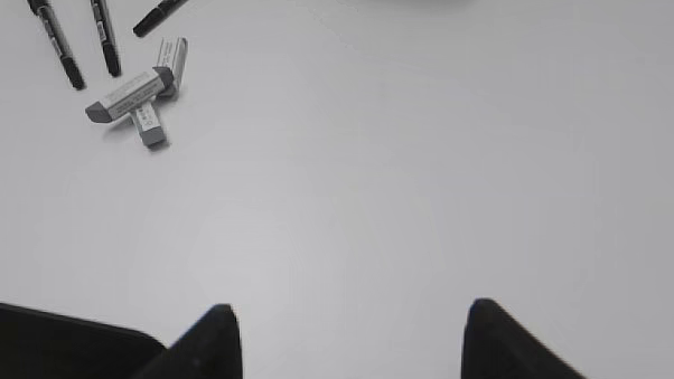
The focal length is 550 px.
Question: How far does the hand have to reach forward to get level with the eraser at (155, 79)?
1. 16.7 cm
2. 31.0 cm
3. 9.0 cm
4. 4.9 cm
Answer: 2. 31.0 cm

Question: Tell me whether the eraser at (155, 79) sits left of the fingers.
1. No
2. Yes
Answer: 2. Yes

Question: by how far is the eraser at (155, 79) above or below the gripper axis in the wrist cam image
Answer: Up: 0.7 cm.

